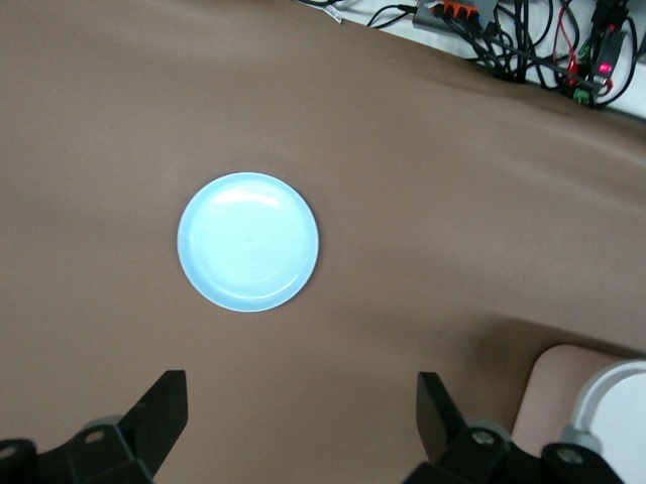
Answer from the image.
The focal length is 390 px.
What does the blue plate measure across?
[A] 18.7cm
[B] 9.5cm
=> A
i need the depth for the blue plate
[A] 26.4cm
[B] 52.7cm
=> B
